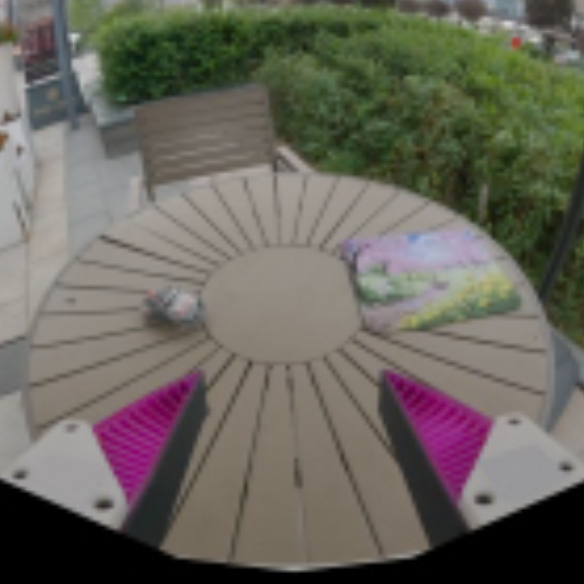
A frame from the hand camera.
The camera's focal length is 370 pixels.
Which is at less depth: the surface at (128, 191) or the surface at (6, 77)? surface at (128, 191)
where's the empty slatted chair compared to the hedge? the chair is next to the hedge, on the far side of the table.
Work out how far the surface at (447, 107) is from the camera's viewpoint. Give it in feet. 6.0
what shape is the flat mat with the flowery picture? roughly rectangular
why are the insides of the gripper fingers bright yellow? they're magenta, not yellow
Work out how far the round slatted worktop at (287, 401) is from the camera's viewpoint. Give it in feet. 1.4
